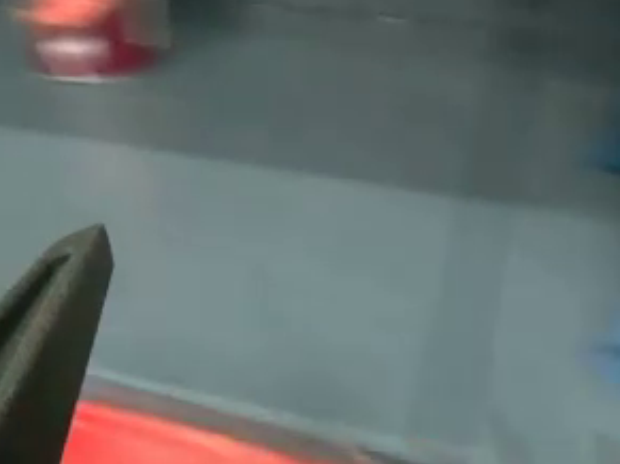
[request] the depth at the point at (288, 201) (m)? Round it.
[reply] 0.30 metres or so.
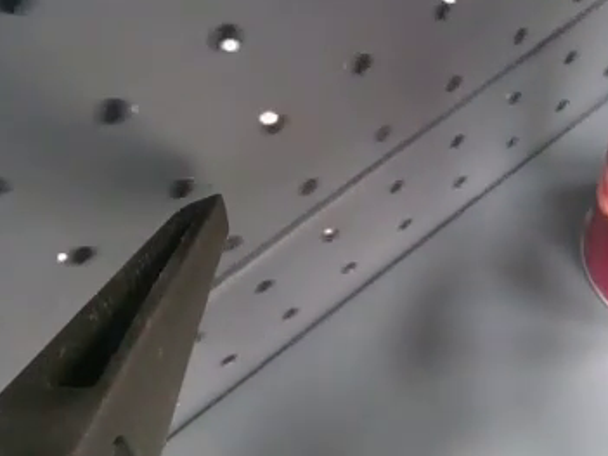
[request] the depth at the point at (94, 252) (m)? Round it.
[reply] 0.13 metres or so.
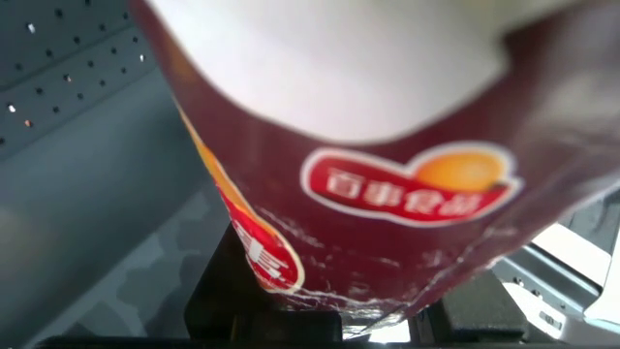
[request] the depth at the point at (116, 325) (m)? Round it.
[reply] 0.22 metres or so.
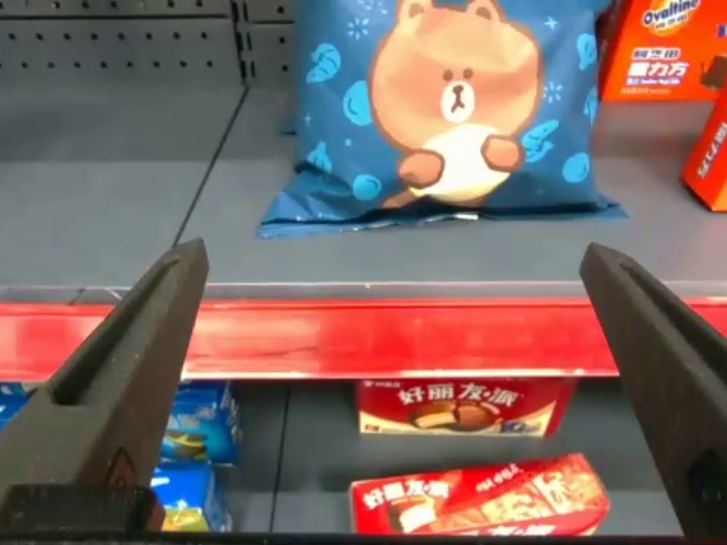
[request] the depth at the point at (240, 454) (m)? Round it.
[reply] 0.55 metres or so.
